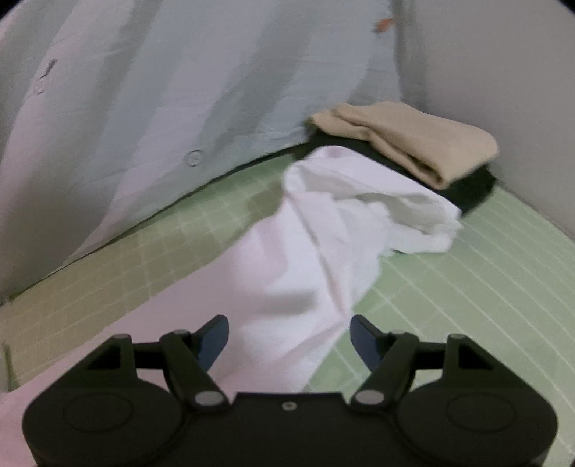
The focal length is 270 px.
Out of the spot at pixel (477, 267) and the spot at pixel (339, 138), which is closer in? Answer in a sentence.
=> Weighing the spot at pixel (477, 267) against the spot at pixel (339, 138) for camera distance, the nearer is the spot at pixel (477, 267).
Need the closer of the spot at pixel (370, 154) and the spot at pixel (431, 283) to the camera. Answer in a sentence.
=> Between the spot at pixel (370, 154) and the spot at pixel (431, 283), the lens is nearest to the spot at pixel (431, 283).
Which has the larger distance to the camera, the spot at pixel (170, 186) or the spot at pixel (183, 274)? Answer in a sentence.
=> Of the spot at pixel (170, 186) and the spot at pixel (183, 274), the one with the larger depth is the spot at pixel (170, 186).
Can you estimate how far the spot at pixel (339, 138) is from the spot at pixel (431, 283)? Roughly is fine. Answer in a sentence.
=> The distance from the spot at pixel (431, 283) to the spot at pixel (339, 138) is 259 mm.
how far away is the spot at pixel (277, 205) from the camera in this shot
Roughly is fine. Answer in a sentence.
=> The spot at pixel (277, 205) has a depth from the camera of 420 mm.
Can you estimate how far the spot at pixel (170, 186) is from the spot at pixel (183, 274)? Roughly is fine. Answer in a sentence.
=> distance from the spot at pixel (183, 274) to the spot at pixel (170, 186) is roughly 161 mm
